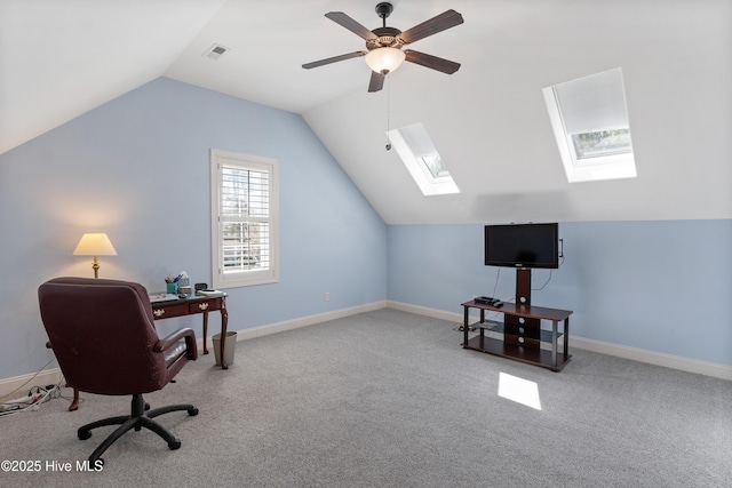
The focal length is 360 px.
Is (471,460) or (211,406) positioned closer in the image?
(471,460)

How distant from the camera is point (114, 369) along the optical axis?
202 centimetres

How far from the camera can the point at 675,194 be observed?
330 cm

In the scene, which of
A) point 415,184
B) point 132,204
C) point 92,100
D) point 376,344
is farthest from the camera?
point 415,184

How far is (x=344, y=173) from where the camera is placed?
18.0 feet

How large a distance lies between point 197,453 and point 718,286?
4.44 m

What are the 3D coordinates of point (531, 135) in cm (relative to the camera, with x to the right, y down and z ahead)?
(163, -107, 355)

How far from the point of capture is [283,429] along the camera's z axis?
242cm

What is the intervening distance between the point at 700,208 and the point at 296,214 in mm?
4307

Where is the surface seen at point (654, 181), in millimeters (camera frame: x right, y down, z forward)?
(2653, -578, 3299)

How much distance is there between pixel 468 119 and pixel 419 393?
108 inches

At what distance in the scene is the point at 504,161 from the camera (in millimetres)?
3959

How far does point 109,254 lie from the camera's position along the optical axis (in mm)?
3070

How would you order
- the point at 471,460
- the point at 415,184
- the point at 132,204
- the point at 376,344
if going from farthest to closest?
the point at 415,184 > the point at 376,344 > the point at 132,204 > the point at 471,460

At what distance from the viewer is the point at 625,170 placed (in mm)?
3535

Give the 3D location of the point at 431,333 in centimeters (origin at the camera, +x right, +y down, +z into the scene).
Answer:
(85, 116, 466)

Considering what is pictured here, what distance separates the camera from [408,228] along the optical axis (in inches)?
231

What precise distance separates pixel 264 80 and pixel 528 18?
2.57 meters

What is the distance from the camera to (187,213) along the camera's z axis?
12.9 feet

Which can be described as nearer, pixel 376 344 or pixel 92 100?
pixel 92 100

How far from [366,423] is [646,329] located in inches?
121

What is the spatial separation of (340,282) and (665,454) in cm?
402

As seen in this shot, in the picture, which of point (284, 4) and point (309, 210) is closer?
point (284, 4)
